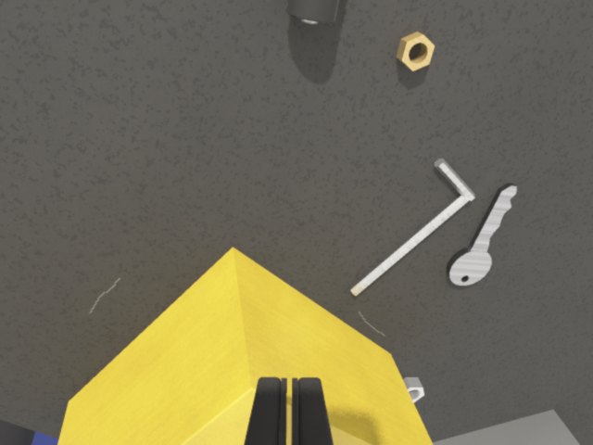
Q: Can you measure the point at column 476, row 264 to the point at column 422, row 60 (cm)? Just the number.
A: 9.9
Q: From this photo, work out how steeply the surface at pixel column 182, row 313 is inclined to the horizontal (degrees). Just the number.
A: 90
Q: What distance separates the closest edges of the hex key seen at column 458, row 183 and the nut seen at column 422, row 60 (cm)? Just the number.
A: 3.8
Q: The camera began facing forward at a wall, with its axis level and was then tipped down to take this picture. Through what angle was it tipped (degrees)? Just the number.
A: 55
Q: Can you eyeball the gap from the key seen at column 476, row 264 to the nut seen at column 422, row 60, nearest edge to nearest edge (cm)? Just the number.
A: 6.7
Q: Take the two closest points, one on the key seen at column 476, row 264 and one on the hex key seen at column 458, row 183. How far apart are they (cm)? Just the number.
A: 1.0
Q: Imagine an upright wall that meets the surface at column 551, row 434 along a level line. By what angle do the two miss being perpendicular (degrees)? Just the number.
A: 90
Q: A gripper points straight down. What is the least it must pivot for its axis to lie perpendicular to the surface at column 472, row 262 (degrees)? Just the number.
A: 0
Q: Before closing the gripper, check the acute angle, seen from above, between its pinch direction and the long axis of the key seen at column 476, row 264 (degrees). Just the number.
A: 86
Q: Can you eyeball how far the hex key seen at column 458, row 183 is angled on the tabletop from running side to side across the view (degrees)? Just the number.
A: 45
